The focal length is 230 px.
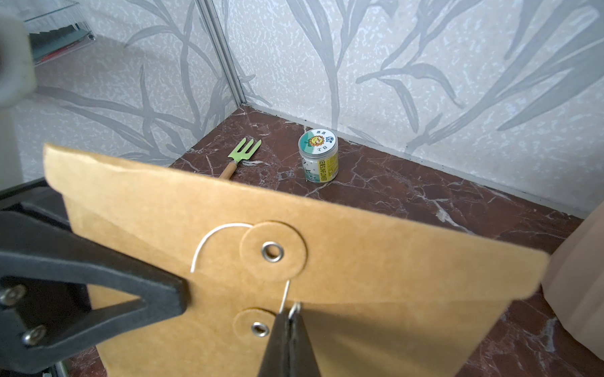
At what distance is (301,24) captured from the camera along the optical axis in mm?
522

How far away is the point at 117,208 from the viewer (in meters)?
0.08

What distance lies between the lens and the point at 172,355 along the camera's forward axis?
11.3 centimetres

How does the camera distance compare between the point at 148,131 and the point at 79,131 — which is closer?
the point at 79,131

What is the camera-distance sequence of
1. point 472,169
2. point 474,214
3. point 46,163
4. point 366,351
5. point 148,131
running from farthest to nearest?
point 148,131, point 472,169, point 474,214, point 366,351, point 46,163

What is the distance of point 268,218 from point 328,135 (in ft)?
1.43

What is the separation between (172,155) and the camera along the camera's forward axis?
28.26 inches

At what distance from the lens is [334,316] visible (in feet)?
0.30

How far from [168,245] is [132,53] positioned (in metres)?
0.68

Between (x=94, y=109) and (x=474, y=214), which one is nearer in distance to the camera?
(x=474, y=214)

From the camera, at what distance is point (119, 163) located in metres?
0.08

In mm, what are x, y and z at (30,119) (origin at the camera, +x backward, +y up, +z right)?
(-443, 136, -578)

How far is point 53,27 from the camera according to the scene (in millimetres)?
367

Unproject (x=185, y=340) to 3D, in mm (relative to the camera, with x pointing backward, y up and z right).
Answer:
(-108, -71, -58)

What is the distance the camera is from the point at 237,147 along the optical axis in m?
0.65

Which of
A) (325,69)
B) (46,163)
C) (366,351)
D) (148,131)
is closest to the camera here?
(46,163)

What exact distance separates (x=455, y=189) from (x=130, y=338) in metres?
0.54

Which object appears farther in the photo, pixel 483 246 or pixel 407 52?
pixel 407 52

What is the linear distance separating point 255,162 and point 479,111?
48.3cm

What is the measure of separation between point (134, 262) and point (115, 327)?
32 millimetres

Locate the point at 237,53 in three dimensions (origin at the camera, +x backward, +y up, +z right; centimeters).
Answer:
(-70.2, 39.3, -20.4)

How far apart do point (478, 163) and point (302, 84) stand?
0.45 meters

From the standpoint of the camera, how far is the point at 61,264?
0.256ft
